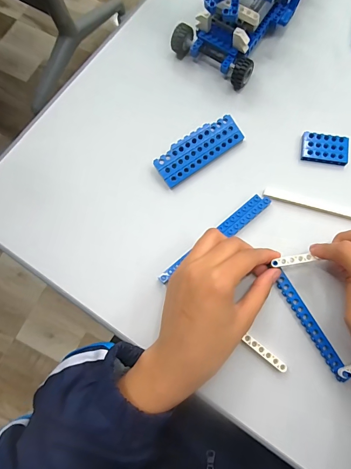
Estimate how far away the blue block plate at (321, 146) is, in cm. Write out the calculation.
Edge pixels: (301, 145), (348, 152)
Actual size ≈ 5.1 cm
Apparent size = sqrt((348 - 301)^2 + (152 - 145)^2) = 48 px
Focal length ≈ 320 px
Depth = focal length * actual size / apparent size = 320 * 5.1 / 48 = 34.0 cm
